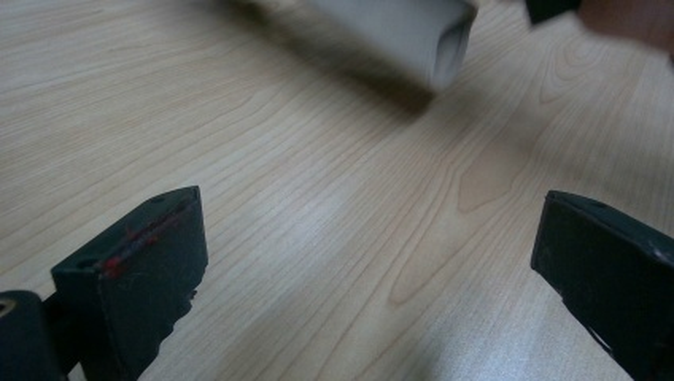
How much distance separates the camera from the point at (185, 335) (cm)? It's about 11.0cm away.
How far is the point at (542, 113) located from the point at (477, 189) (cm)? It comes to 9.7cm.
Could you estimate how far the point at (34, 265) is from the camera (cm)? About 12.0cm.
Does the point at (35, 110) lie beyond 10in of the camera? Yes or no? no
